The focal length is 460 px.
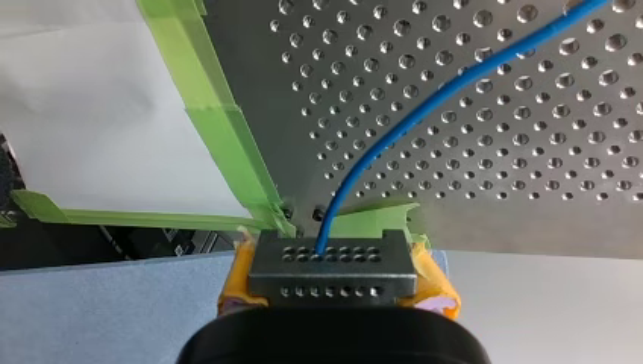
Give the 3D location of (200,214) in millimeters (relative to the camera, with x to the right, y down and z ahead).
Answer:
(-118, 19, 440)

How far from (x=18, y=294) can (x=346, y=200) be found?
38.1 cm

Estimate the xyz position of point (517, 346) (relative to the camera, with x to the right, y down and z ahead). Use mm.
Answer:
(200, 156, 473)

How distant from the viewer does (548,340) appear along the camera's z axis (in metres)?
0.454

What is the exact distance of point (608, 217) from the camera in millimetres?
308

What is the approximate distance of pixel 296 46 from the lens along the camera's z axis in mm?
268

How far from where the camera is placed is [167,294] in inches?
18.67

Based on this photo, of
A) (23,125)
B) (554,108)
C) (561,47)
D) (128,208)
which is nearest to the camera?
(561,47)

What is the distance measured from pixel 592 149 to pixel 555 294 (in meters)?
0.172

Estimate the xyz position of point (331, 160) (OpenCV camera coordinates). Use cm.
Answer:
(0.6, -2.5, 33.2)

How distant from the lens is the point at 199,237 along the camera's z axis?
1034 millimetres

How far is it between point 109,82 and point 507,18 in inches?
10.57

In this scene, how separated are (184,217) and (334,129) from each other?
214 mm

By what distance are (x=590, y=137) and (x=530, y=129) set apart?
0.113 ft

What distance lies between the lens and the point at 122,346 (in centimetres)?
53.4

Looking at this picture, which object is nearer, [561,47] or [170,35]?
[561,47]

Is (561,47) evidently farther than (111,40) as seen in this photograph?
No

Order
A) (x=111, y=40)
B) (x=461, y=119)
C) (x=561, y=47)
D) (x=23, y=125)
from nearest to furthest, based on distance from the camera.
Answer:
(x=561, y=47), (x=461, y=119), (x=111, y=40), (x=23, y=125)

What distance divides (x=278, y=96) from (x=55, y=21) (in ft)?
0.520

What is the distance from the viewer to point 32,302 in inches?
19.53

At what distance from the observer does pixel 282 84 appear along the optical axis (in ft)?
0.954

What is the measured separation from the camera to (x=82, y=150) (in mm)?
411

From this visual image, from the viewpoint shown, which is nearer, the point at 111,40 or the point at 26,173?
the point at 111,40
